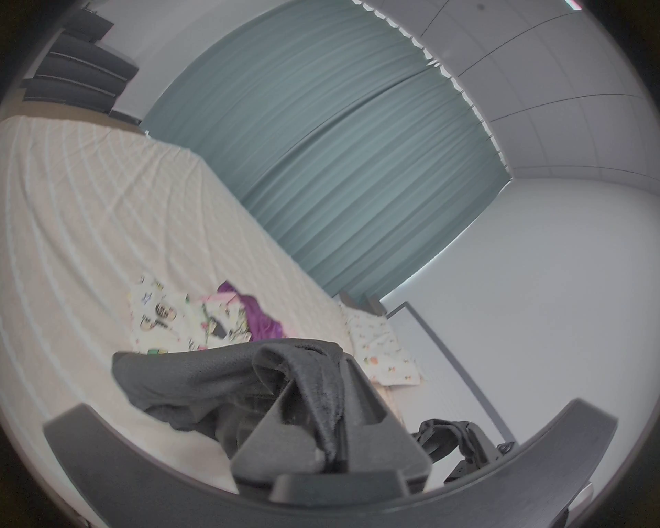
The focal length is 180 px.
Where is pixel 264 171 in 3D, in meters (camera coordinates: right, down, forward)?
(-0.549, -0.789, 1.366)

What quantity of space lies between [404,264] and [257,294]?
1501 mm

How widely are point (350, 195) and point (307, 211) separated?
1.307ft

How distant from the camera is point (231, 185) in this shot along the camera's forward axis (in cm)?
137.7

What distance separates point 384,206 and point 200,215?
140.4 cm

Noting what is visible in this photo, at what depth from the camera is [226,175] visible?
1346 millimetres

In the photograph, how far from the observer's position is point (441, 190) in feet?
4.926

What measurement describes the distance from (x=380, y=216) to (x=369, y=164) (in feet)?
1.536

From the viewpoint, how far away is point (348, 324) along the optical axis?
3.833 ft

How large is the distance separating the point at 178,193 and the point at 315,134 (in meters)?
1.200

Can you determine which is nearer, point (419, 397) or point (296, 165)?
point (419, 397)

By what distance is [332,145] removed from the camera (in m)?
1.344

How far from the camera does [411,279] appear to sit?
170.4cm

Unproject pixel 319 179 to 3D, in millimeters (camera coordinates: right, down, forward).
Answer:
(-80, -718, 1425)

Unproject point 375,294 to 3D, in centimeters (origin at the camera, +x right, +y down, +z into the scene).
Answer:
(48.1, 32.0, 182.4)

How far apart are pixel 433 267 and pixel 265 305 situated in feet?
5.154

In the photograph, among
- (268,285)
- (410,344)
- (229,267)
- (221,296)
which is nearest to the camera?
(221,296)

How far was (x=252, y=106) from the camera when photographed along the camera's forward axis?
1.181m

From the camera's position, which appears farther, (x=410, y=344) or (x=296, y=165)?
(x=296, y=165)

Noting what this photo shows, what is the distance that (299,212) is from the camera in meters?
1.501

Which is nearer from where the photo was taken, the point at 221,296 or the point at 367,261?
the point at 221,296

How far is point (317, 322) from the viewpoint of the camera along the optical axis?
894 mm

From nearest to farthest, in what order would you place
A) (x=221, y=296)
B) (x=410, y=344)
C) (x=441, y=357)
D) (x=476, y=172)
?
(x=221, y=296) < (x=441, y=357) < (x=410, y=344) < (x=476, y=172)
